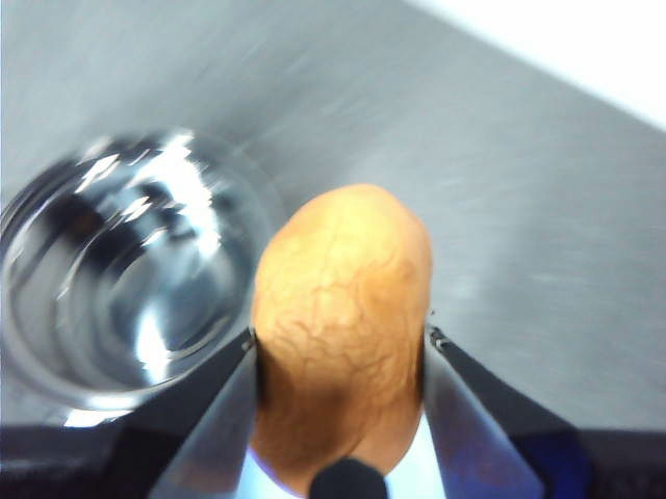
(1) How far off is the oval orange-brown potato at column 342, row 333 from whoever took this picture?
A) 0.107 m
B) 0.050 m
C) 0.023 m
Solution: A
(2) Find the distance between the oval orange-brown potato at column 342, row 333 and point column 591, row 197.
A) 0.549 m
B) 0.878 m
C) 1.406 m
D) 2.251 m
Solution: A
(3) Between point column 390, row 52 and point column 73, row 110, what's the distance?
A) 0.414 m
B) 0.908 m
Solution: A
(4) Find the depth of point column 639, row 402.
A) 0.472 m
B) 0.838 m
C) 1.489 m
Solution: A
(5) What's the camera's distance to point column 73, row 110?
A) 4.586 m
B) 1.163 m
C) 0.586 m
D) 2.309 m
Solution: C
(6) I need the actual distance from point column 94, row 24 to point column 508, row 110, not the on-screen one.
A) 1.100 m
B) 0.566 m
C) 0.149 m
D) 0.291 m
Solution: B
